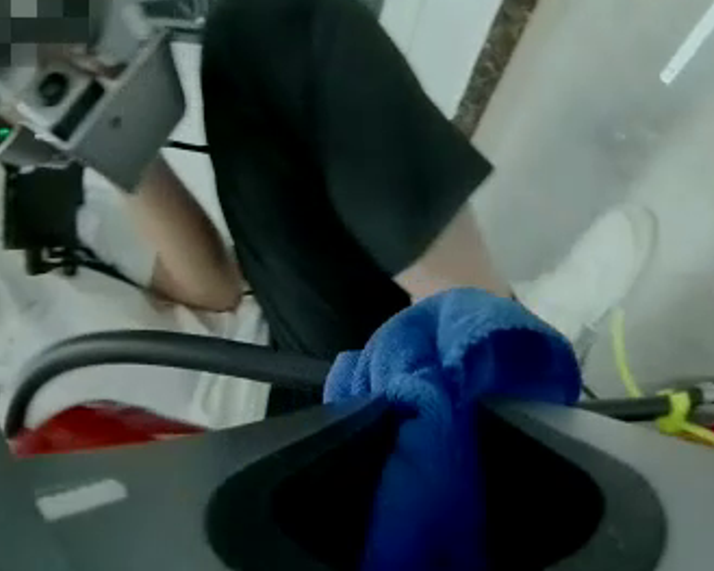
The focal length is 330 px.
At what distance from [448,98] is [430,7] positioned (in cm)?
37.0

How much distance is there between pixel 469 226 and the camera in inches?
12.16

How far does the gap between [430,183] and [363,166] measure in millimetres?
60

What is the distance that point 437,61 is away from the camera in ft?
3.38

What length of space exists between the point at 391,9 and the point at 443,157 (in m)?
1.08

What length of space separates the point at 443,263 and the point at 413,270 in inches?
1.19

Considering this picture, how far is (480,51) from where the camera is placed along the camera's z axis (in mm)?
933

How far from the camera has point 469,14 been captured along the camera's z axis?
2.725 feet

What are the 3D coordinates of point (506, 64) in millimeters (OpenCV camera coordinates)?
(509, -805, 941)

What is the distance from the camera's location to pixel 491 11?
0.79 metres

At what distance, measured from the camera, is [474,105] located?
113.7 cm

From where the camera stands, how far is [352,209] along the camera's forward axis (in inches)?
11.54

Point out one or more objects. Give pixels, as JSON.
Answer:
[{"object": "cloth", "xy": [448, 354]}]

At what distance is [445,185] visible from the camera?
26.9 cm

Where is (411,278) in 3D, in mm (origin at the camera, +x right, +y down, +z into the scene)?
(51, -6, 315)
